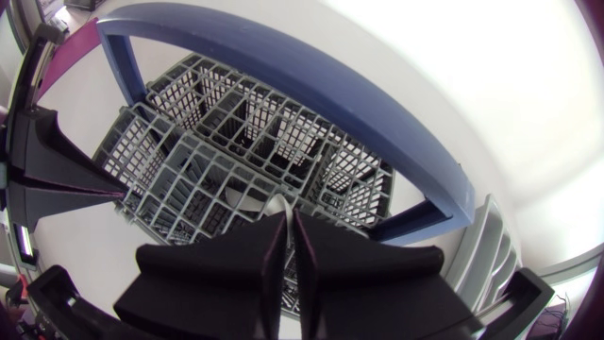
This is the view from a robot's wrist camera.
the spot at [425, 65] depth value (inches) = 18.4
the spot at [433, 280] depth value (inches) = 1.5
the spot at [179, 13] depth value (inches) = 2.2
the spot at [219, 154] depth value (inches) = 5.3
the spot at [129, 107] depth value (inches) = 4.9
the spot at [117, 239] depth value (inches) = 7.3
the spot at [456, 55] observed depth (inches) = 15.0
